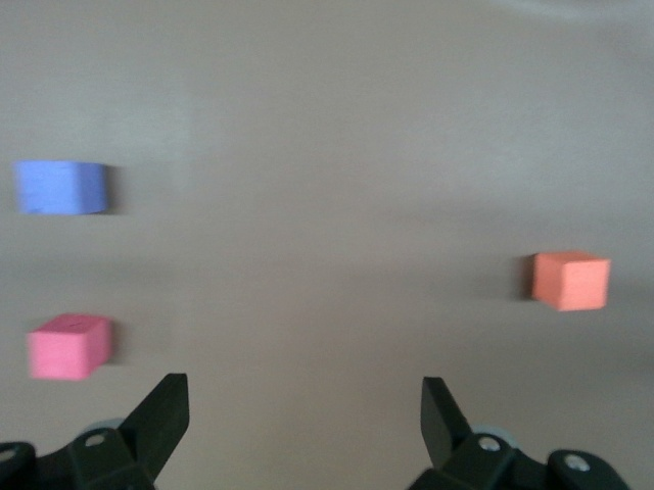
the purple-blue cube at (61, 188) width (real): 0.059 m
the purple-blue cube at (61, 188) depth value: 0.433 m
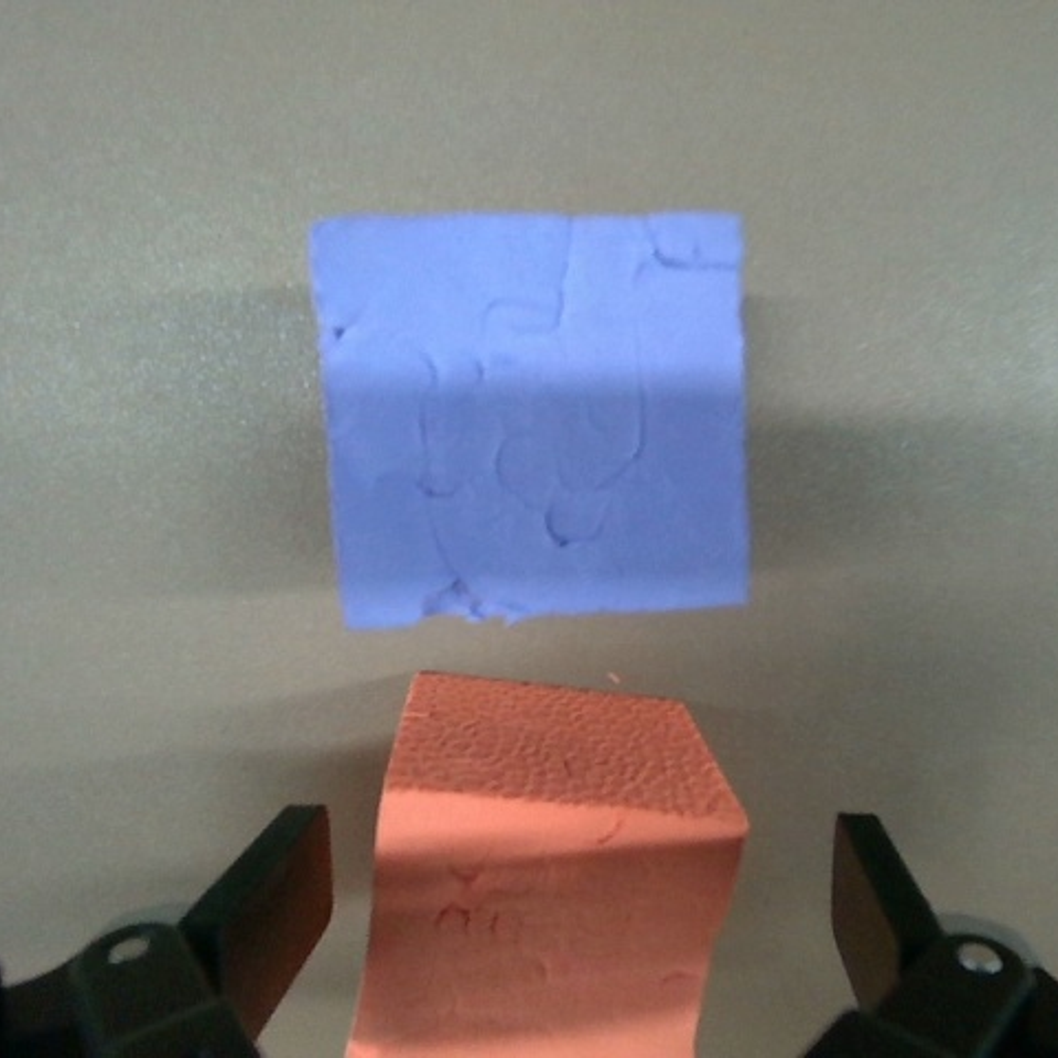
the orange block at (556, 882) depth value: 0.136 m
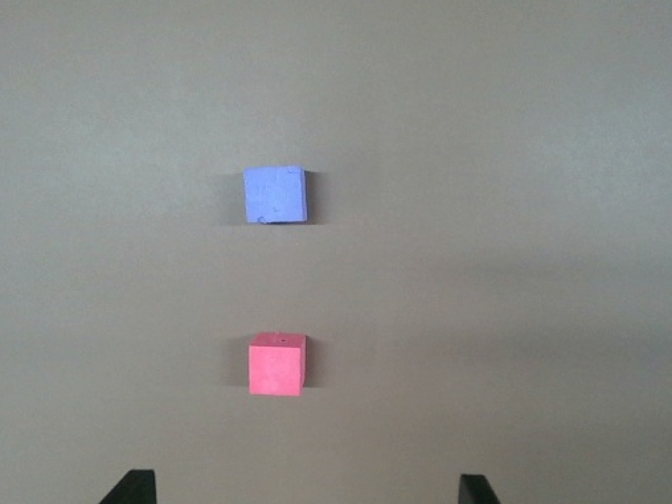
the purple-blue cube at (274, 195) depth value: 0.556 m
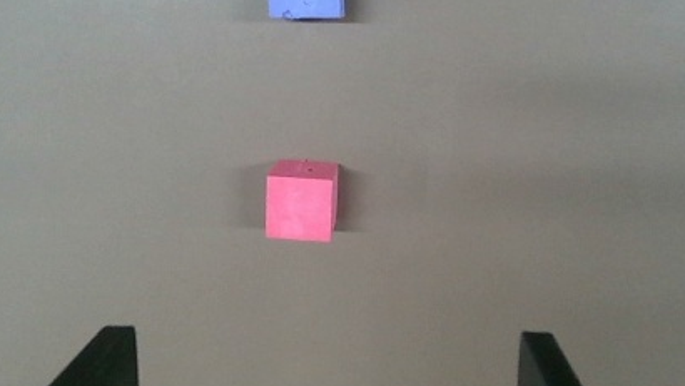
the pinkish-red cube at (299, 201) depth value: 0.585 m
